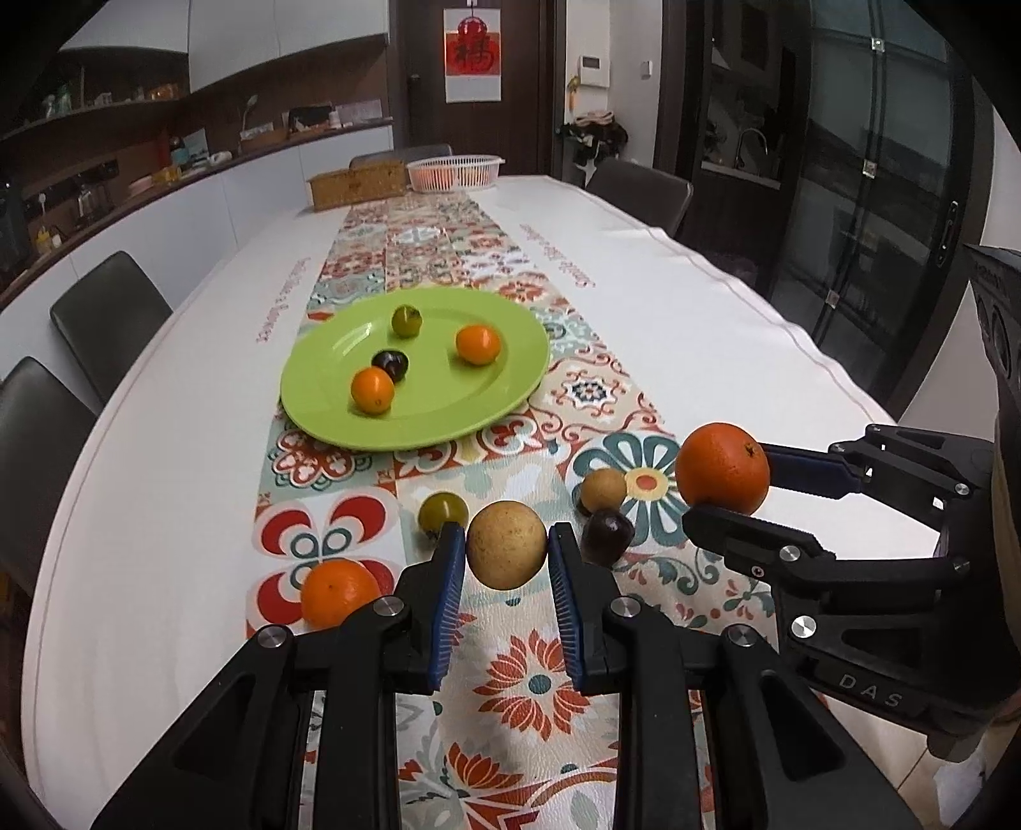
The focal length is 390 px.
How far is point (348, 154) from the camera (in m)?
1.414
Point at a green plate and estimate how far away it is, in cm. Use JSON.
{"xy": [445, 399], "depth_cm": 28.0}
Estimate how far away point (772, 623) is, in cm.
16.0
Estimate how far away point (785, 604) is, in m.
0.082
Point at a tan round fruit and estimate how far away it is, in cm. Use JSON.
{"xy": [505, 531], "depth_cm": 11.5}
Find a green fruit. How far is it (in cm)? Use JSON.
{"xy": [406, 321], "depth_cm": 32.4}
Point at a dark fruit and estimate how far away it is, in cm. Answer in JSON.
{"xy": [607, 534], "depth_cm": 18.7}
